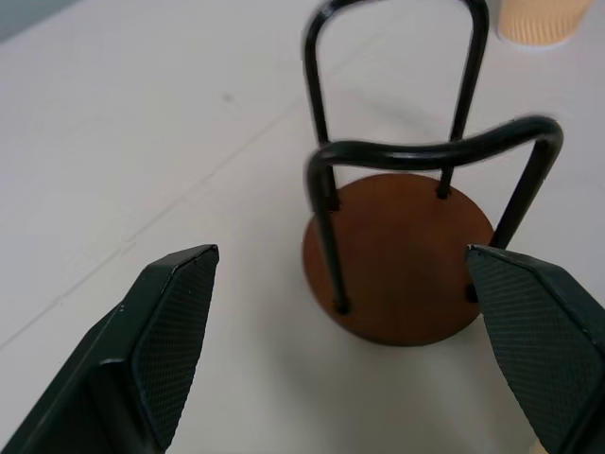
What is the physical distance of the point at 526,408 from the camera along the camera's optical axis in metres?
0.076

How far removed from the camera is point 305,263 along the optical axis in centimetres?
21.6

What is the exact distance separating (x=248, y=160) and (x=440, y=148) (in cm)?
21.1

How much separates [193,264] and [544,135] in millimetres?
93

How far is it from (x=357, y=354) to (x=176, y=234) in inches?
5.86

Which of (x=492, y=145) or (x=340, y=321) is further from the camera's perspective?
(x=340, y=321)

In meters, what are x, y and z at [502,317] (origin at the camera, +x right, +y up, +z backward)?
(0.047, -0.021, -0.087)

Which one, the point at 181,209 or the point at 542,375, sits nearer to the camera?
the point at 542,375

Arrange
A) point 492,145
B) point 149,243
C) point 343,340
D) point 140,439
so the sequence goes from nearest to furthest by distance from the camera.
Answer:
point 140,439, point 492,145, point 343,340, point 149,243

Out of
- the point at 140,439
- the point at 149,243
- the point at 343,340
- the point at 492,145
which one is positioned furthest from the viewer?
the point at 149,243

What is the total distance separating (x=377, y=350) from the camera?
187 mm

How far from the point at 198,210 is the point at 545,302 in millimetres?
233

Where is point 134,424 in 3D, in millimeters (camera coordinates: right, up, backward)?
(-28, -33, -62)

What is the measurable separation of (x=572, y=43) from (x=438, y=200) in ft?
0.646

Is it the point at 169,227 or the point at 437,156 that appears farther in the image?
the point at 169,227

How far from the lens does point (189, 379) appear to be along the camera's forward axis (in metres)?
0.079

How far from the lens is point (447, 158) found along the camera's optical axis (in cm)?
9.2

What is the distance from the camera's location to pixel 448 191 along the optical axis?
225 mm

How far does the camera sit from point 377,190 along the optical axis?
0.239 metres

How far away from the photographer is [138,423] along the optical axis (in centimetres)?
6.3

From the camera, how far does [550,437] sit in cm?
6.8

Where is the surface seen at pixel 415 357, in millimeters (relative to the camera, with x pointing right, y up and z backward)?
(54, -62, -179)

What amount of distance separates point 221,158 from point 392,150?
0.220m
